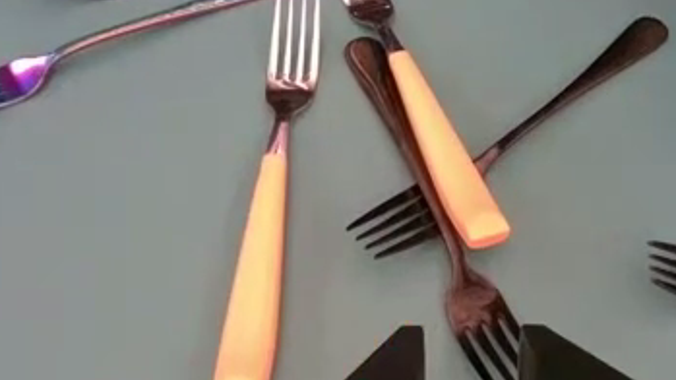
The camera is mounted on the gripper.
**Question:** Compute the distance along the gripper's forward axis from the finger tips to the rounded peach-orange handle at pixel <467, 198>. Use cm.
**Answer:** 14.9

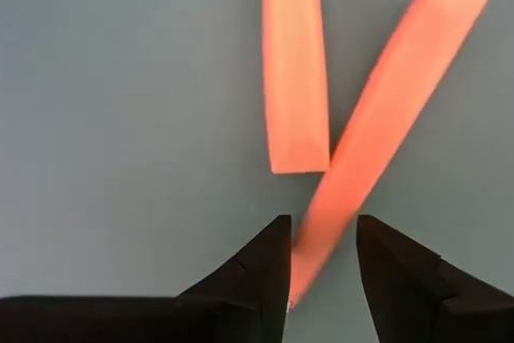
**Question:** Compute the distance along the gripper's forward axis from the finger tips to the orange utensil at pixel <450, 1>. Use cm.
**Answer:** 1.1

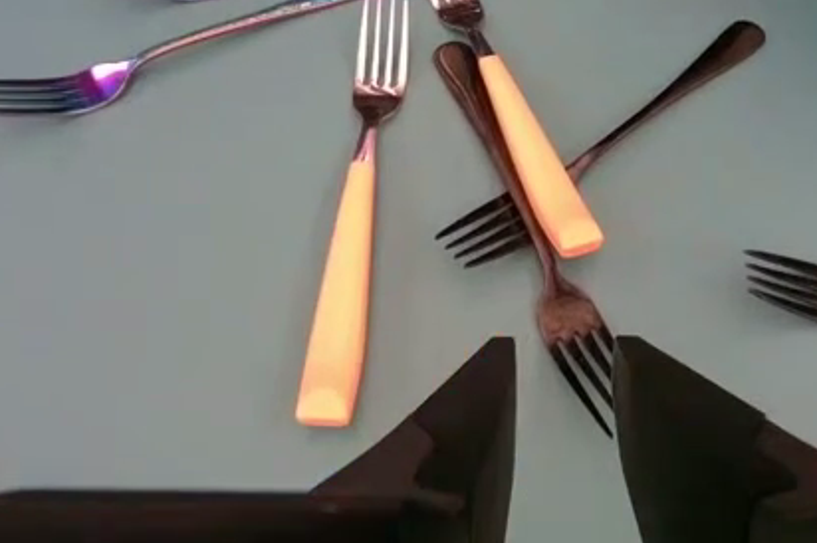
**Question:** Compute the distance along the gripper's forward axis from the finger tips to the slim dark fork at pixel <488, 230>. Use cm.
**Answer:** 15.6

